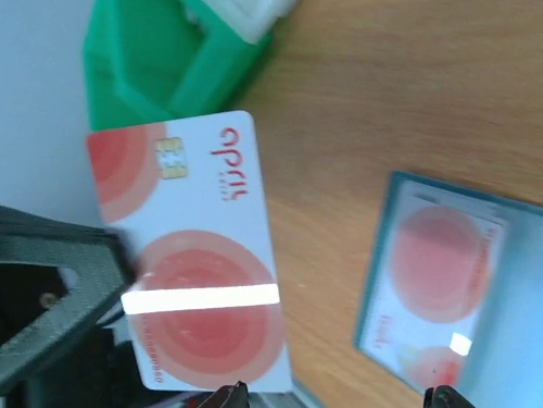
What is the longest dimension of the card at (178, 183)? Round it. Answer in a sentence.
It's about 0.08 metres long.
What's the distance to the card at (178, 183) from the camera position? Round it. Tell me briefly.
Roughly 0.12 metres.
